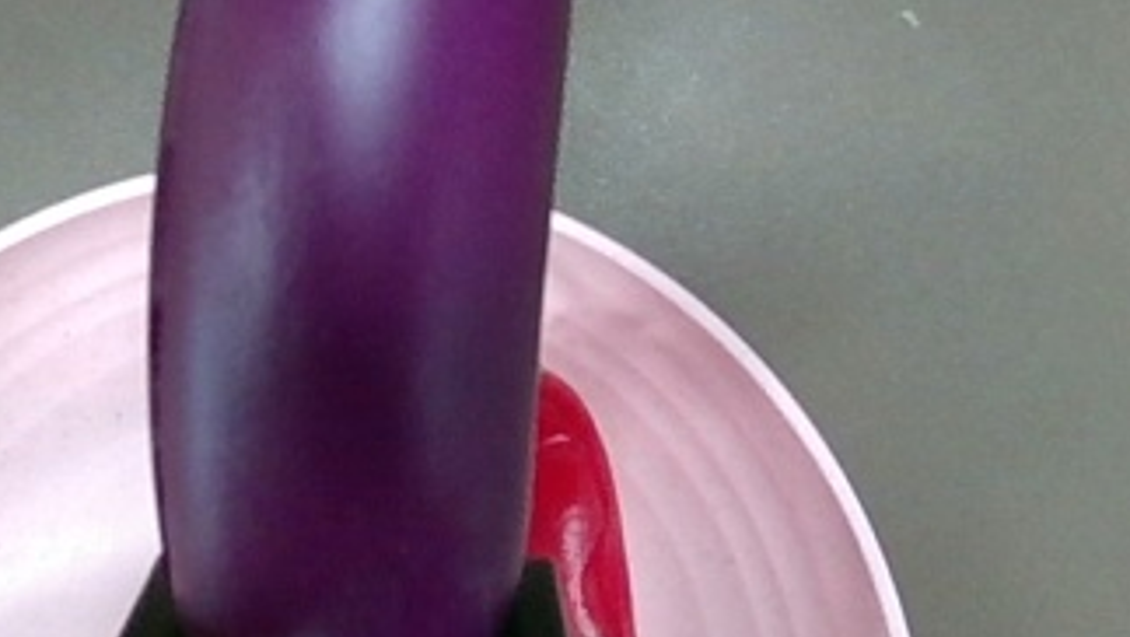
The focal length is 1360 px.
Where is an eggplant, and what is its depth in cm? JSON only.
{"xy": [369, 54], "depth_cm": 11.2}
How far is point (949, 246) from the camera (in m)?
0.244
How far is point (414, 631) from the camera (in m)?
0.124
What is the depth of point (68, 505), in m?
0.225
